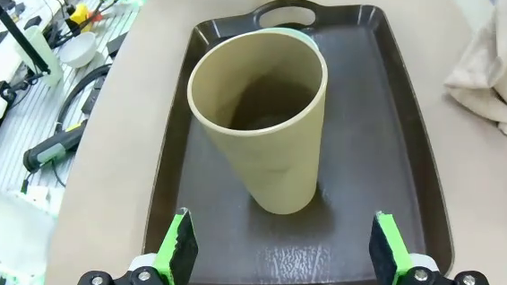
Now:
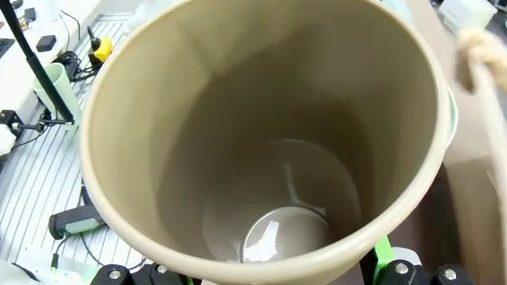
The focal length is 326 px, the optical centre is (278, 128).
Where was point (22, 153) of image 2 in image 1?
[13, 115]
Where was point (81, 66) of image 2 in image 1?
[62, 33]
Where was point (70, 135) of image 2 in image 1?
[51, 90]
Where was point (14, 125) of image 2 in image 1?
[5, 91]
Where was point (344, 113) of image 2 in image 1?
out of view
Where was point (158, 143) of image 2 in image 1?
out of view
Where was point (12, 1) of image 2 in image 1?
[6, 5]
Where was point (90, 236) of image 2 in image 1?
[60, 165]
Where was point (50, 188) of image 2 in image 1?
[33, 135]
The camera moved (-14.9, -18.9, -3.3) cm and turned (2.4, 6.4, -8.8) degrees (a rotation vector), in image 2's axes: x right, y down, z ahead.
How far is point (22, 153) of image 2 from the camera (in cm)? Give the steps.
Same point in image 1: (13, 115)
Lens distortion: too large to triangulate
Depth by eye ≈ 64.3 cm
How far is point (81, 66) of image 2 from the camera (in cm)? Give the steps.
Same point in image 1: (62, 33)
Lens distortion: too large to triangulate
Depth by eye ≈ 79.0 cm
